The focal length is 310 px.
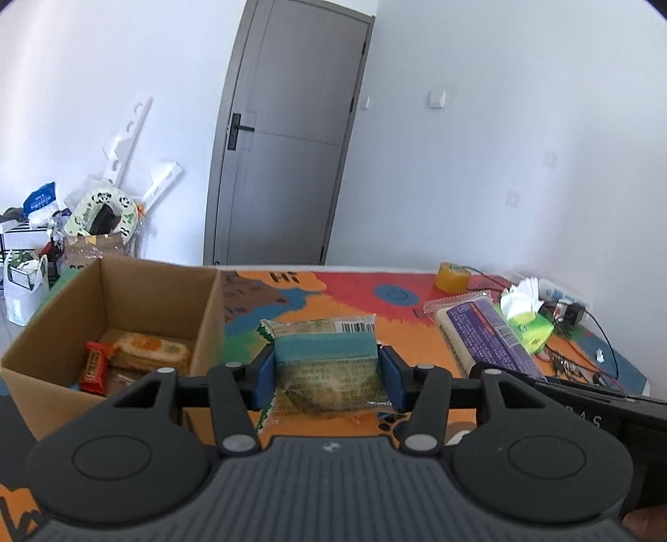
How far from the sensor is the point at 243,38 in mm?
1371

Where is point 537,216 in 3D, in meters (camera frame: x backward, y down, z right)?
(-0.806, -0.195, 0.650)

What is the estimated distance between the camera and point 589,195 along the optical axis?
2.056 ft

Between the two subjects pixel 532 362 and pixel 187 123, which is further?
pixel 187 123

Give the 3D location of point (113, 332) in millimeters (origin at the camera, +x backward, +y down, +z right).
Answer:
(-302, 65, -260)

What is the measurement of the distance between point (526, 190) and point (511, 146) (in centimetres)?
17.0

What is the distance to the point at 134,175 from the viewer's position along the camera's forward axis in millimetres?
1466

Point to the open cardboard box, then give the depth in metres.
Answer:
[125,292], 0.296 metres

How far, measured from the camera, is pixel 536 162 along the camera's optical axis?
0.782m

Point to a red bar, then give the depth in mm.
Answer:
(95,367), 227 mm

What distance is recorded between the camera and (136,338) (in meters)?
0.271

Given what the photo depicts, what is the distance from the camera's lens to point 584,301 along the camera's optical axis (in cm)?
65.2

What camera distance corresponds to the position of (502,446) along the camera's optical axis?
0.174 feet

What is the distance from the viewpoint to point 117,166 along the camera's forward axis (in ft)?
4.403

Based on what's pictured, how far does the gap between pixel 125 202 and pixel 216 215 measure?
2.071 ft

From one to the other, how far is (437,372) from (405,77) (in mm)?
1699

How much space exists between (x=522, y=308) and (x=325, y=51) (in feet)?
6.285

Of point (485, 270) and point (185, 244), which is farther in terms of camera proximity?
point (185, 244)

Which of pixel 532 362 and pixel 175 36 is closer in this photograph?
pixel 532 362

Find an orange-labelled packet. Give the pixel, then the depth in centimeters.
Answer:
(150, 352), 26.2 centimeters
